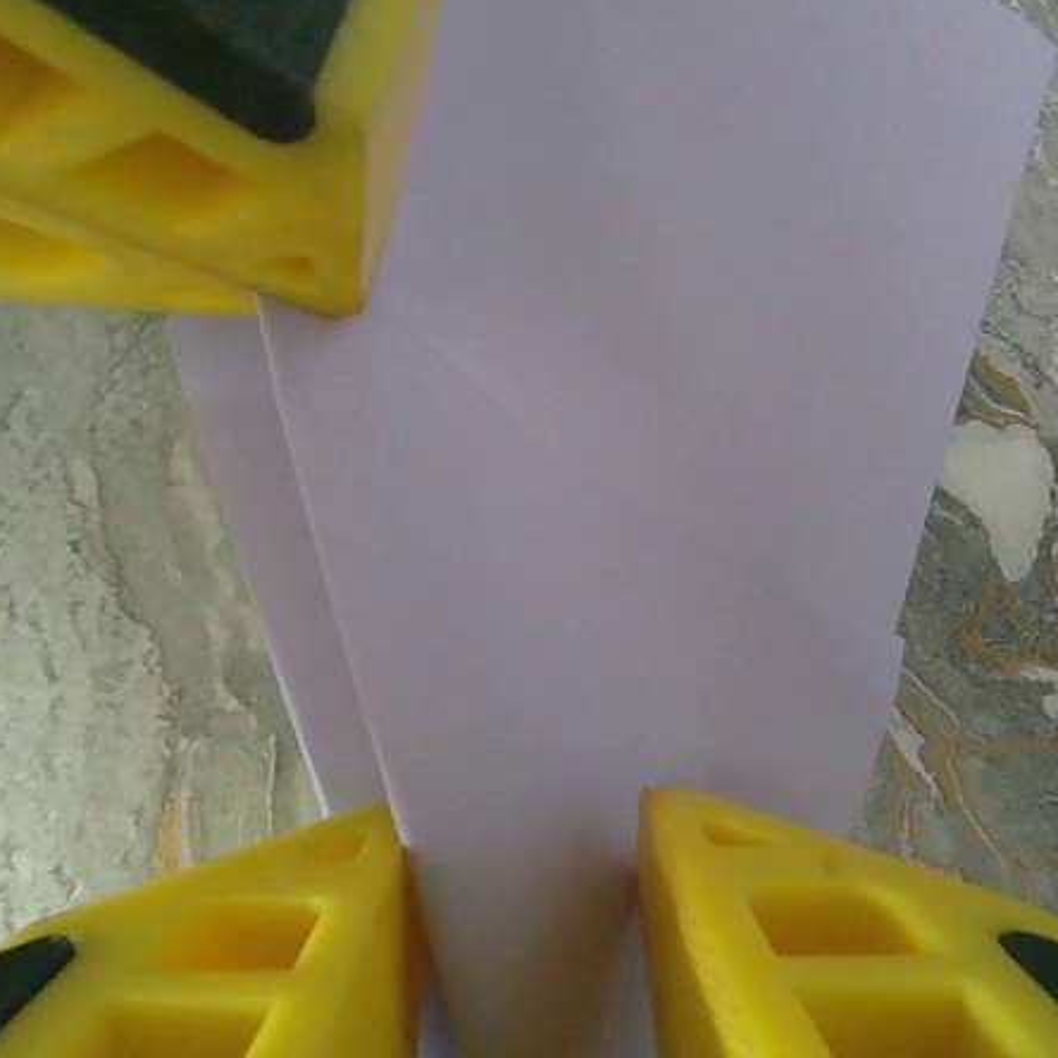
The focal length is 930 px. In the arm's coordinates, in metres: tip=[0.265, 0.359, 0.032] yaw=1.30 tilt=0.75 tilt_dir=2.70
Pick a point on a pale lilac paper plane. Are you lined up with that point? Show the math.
Pale lilac paper plane: pixel (611, 456)
Where the gripper would land, going straight down: (537, 839)
Error right in the image ~ 0.011 m
Error up in the image ~ 0.043 m
Image right, in the arm's axes = (cos(yaw), sin(yaw)) = (cos(1.30), sin(1.30)) = (0.267, 0.964)
Image up, in the arm's axes = (-sin(yaw), cos(yaw)) = (-0.964, 0.267)
Move = error right * image right + error up * image up = 0.011 * (0.267, 0.964) + 0.043 * (-0.964, 0.267) = (-0.039, 0.022) m
Target = tip + move = (0.265, 0.359) + (-0.039, 0.022) = (0.226, 0.381) m
Distance to move = sqrt((-0.039)**2 + 0.022**2) = 0.045 m
Lined up (within 0.02 m)? 0.045 >= 0.02, so no
